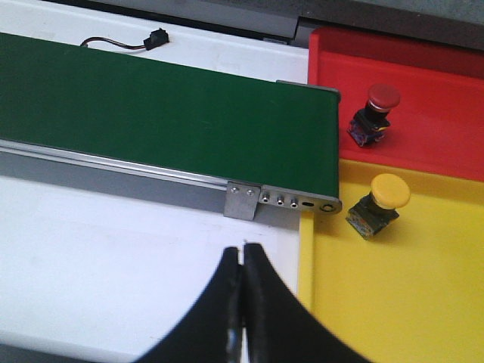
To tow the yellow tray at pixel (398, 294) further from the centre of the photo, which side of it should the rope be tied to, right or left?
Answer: right
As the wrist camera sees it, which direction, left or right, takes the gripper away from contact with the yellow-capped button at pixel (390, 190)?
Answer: left
